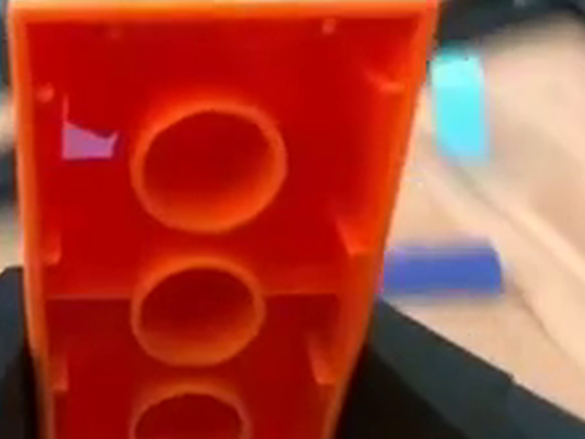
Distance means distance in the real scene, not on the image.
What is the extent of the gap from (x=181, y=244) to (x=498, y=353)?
441mm

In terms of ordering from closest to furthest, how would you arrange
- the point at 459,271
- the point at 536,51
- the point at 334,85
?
the point at 334,85, the point at 459,271, the point at 536,51

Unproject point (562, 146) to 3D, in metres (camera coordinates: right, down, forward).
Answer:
(0.173, -0.050, 0.622)

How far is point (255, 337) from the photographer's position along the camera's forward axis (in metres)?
0.084

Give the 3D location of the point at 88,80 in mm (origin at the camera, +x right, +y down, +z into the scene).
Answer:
(-16, -11, 66)

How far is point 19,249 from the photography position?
24.62 inches

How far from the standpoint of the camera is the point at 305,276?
81mm

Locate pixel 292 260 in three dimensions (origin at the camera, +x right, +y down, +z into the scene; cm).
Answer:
(0.0, 0.4, 7.9)

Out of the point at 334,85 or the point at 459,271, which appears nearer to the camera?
the point at 334,85

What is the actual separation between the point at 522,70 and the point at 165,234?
0.662m

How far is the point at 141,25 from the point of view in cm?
6.5

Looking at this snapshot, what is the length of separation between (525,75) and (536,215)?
162 mm

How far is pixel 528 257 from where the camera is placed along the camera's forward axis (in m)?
0.548

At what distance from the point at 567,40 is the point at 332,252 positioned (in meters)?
0.686

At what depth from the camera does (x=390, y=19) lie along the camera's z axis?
69mm

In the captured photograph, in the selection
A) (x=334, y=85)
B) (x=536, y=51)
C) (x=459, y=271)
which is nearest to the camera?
(x=334, y=85)

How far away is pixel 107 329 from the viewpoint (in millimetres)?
80

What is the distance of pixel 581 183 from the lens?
0.592m

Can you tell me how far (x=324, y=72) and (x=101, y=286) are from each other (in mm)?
27

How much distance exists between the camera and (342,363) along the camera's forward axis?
0.086m
